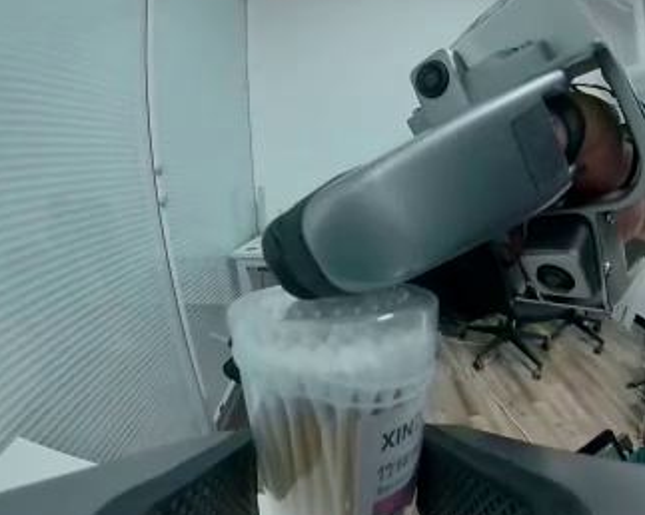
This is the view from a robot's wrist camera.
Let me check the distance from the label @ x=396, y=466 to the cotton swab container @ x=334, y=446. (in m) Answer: 0.020 meters
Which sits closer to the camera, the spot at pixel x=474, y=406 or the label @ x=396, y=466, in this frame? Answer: the label @ x=396, y=466
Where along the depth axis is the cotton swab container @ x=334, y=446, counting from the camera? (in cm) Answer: 6.3 centimeters
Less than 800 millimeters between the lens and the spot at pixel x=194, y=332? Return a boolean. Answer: false
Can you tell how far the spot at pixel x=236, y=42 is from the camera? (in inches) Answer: 60.0 inches
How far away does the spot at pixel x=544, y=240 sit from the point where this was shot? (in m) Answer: 0.112 meters
